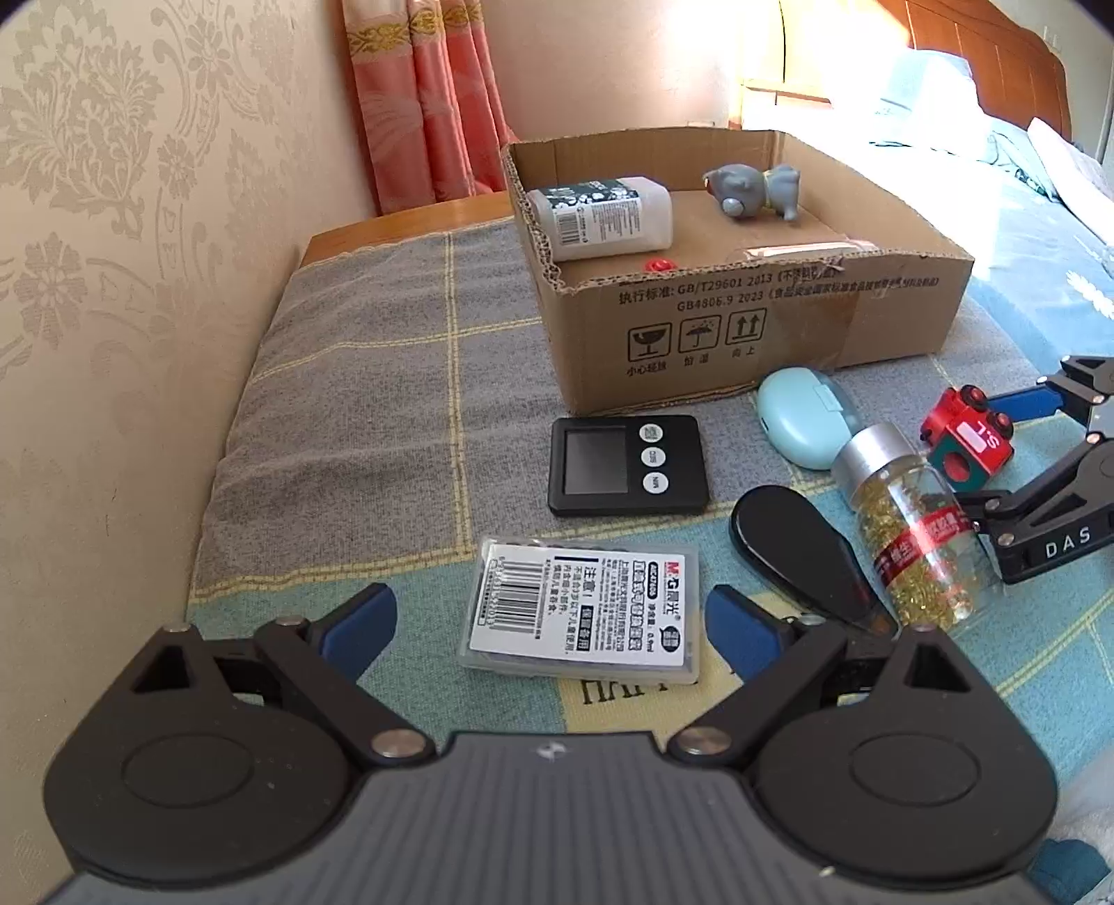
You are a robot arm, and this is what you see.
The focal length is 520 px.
Check whether the width of the black timer is under 20 cm. Yes
From the camera, how far is the barcode label near x=512, y=601? Roughly is fine. 19 cm
depth check: the black timer vs the white bottle, which is farther The white bottle
What would you say the width of the barcode label near x=512, y=601 is? Roughly is fine. 2 cm
Next, the distance between the black timer near x=609, y=466 and the white bottle near x=597, y=218. Roughly is fine. 16 cm
